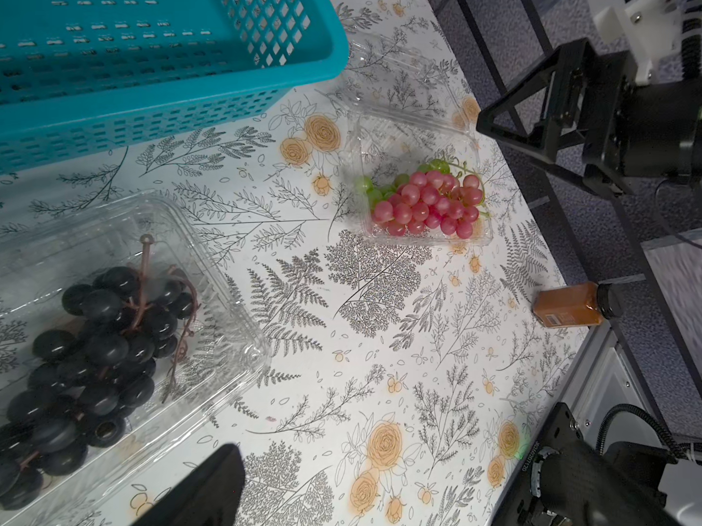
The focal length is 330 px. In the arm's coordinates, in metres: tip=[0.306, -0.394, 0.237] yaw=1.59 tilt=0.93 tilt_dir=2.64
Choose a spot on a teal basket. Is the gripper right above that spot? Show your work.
Teal basket: at (137, 105)
Going straight down, the gripper lands at: (250, 407)
Error right in the image ≈ -0.093 m
Error up in the image ≈ 0.148 m
Image right, in the arm's axes = (cos(yaw), sin(yaw)) = (cos(1.59), sin(1.59)) = (-0.019, 1.000)
Image up, in the arm's axes = (-sin(yaw), cos(yaw)) = (-1.000, -0.019)
Move = error right · image right + error up · image up = -0.093 · (-0.019, 1.000) + 0.148 · (-1.000, -0.019) = (-0.146, -0.096) m
New position = tip + move = (0.306, -0.394) + (-0.146, -0.096) = (0.160, -0.490) m
Length of the move = √((-0.146)² + (-0.096)²) = 0.175 m
Lined up (within 0.02 m)? 0.175 ≥ 0.02, so no
